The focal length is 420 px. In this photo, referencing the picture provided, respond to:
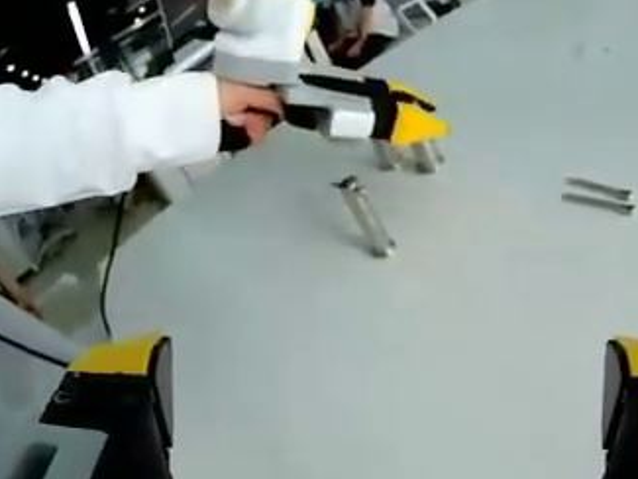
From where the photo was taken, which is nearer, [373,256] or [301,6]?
[301,6]

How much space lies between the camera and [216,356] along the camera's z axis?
0.974 feet

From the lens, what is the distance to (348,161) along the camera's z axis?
17.78 inches

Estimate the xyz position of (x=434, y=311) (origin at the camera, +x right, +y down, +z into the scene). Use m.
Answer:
(0.066, 0.043, 0.236)

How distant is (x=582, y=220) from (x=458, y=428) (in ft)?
0.489

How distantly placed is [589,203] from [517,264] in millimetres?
68

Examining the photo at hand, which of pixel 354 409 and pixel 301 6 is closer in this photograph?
pixel 354 409

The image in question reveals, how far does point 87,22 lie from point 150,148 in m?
4.994

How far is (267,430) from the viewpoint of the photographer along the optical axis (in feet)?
0.736

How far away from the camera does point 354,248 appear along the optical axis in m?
0.325

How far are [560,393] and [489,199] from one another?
0.166m

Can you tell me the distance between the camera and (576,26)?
461 mm

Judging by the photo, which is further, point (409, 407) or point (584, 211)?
point (584, 211)

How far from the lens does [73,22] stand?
3743mm

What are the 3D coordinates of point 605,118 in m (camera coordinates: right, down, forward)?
(0.241, -0.093, 0.281)

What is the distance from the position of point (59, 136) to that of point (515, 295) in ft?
1.035

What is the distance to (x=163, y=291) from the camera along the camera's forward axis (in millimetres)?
414

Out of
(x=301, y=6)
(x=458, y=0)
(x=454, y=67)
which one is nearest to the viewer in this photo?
(x=301, y=6)

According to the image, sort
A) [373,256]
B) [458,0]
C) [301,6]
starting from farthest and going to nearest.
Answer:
[458,0] → [373,256] → [301,6]

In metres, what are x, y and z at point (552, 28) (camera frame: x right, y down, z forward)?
(0.349, -0.307, 0.496)

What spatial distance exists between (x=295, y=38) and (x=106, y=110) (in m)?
0.146

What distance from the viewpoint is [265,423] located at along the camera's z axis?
9.02 inches

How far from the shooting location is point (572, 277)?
200 millimetres
